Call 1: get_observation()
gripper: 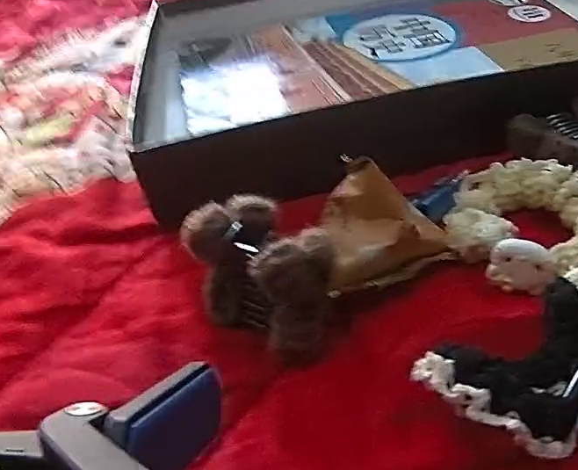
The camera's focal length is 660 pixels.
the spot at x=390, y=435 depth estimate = 18.6 centimetres
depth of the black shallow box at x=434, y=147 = 28.6 centimetres
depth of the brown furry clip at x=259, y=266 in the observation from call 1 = 20.6 centimetres
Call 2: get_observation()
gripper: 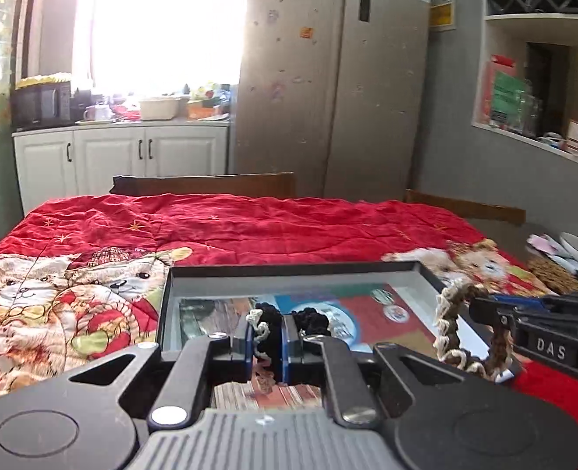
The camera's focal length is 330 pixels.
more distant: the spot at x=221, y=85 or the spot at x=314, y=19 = the spot at x=221, y=85
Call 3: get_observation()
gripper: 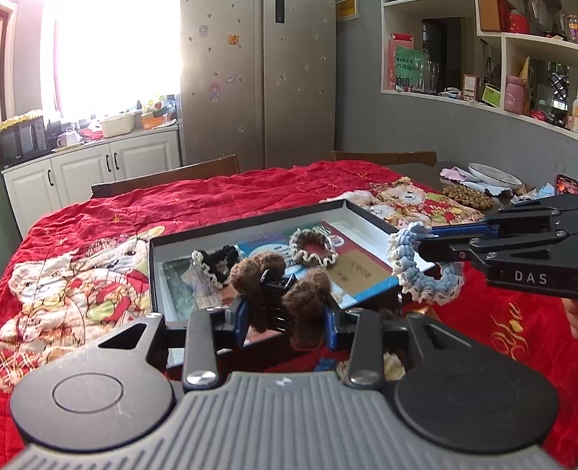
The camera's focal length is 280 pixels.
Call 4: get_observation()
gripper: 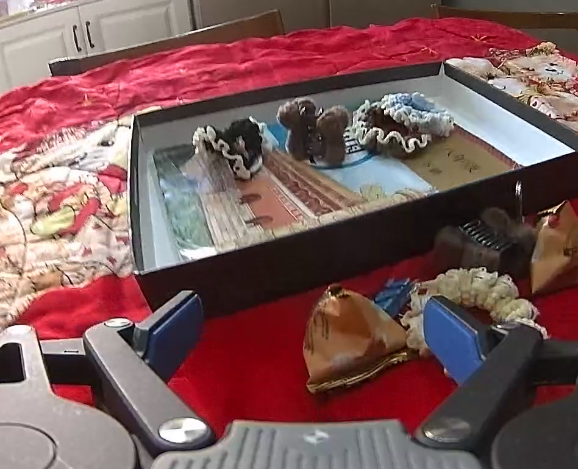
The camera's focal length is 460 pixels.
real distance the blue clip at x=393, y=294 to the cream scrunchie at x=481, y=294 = 4.6 centimetres
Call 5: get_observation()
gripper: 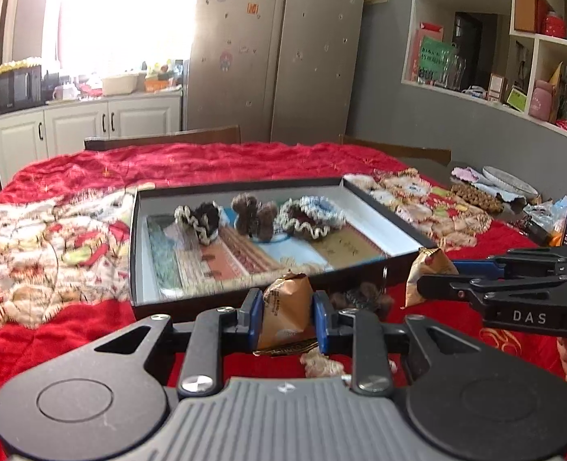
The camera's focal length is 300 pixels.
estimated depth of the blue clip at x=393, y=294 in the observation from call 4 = 23.1 centimetres
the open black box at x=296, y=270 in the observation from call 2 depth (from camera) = 37.4 centimetres
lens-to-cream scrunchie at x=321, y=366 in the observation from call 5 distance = 20.1 centimetres
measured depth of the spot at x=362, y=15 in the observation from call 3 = 120.8 centimetres
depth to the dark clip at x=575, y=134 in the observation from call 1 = 25.5 centimetres
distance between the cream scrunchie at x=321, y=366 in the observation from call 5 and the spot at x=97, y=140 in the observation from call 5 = 80.0 centimetres
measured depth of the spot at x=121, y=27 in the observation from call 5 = 156.6 centimetres
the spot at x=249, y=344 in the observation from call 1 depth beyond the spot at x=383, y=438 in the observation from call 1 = 4.1 centimetres
